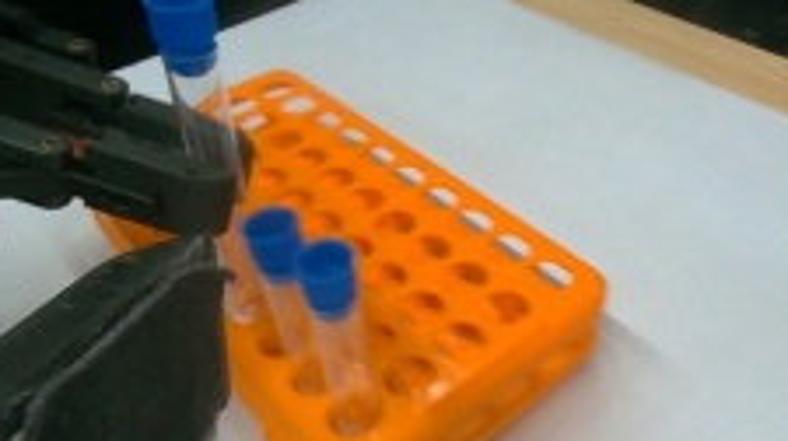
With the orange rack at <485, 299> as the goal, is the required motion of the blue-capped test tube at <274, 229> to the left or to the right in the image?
right
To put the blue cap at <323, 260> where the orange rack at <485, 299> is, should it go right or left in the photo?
right
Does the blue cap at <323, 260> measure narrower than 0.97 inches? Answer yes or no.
yes
